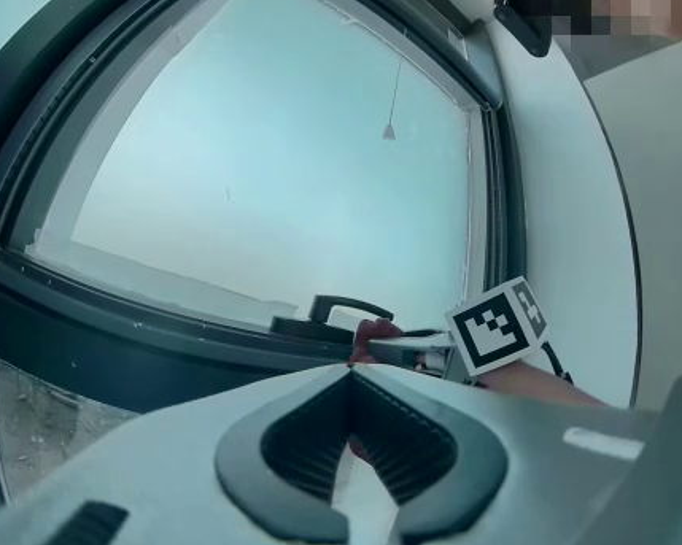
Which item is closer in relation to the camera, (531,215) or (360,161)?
(360,161)

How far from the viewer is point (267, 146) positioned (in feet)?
1.055

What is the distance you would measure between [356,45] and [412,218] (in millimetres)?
434

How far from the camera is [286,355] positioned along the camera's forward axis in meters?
0.250

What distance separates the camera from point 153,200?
247 millimetres

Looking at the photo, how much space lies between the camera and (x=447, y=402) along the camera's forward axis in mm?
75

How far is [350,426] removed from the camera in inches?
4.16

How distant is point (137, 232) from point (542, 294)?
2.512 ft

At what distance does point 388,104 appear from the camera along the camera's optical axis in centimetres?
45.2

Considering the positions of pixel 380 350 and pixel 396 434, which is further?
pixel 380 350

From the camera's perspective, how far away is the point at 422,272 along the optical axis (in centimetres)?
47.0

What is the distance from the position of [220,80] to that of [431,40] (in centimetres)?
52.9

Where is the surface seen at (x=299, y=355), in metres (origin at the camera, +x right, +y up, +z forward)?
(-0.047, -0.095, 0.268)

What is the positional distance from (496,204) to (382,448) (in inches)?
24.64

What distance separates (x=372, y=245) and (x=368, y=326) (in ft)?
0.507

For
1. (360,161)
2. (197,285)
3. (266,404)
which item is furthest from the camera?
(360,161)

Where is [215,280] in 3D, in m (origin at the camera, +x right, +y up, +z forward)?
(-0.157, -0.012, 0.283)

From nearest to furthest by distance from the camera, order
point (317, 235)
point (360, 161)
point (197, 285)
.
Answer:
point (197, 285) < point (317, 235) < point (360, 161)

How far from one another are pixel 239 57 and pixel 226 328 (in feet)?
1.384

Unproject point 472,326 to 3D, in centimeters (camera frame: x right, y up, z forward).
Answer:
(11.6, -4.9, 19.5)

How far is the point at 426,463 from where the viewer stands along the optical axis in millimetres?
69

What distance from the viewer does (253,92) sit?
1.014 feet

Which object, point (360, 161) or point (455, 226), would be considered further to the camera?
point (455, 226)
